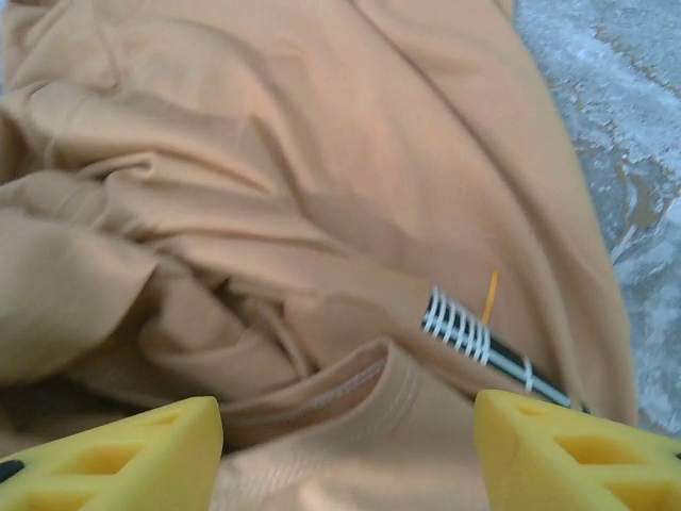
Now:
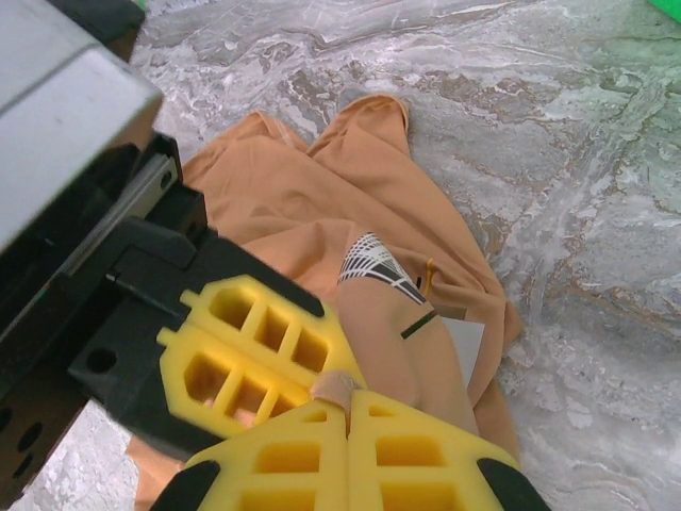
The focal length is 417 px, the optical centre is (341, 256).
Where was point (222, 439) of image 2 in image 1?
moved
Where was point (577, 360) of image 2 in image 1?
out of view
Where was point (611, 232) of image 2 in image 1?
out of view
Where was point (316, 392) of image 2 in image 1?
moved
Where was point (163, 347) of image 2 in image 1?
moved
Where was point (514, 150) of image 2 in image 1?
out of view
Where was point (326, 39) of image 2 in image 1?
out of view
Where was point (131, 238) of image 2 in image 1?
moved
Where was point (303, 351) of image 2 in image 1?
moved
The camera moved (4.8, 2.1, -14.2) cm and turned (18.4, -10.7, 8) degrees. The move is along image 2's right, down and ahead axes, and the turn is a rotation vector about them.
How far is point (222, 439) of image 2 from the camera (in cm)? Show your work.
In image 1: it moved, so can't triangulate
Estimated depth ≈ 9.4 cm
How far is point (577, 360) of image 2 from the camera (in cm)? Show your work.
In image 1: out of view, so can't triangulate
Estimated depth ≈ 23.4 cm
